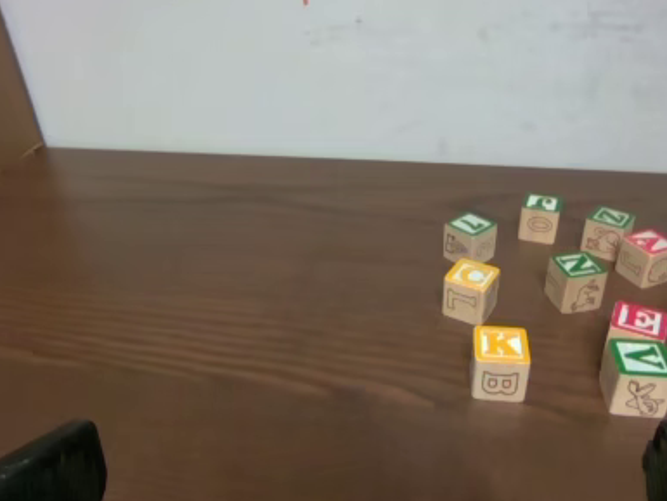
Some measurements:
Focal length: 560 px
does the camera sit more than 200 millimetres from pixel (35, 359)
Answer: yes
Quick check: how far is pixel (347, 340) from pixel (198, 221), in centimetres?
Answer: About 22.6 centimetres apart.
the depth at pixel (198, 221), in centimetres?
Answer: I'd estimate 52.9 centimetres.
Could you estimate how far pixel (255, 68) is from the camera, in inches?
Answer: Its depth is about 24.1 inches.
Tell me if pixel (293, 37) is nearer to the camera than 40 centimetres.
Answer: no
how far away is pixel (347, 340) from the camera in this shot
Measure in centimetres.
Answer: The depth is 36.8 centimetres.
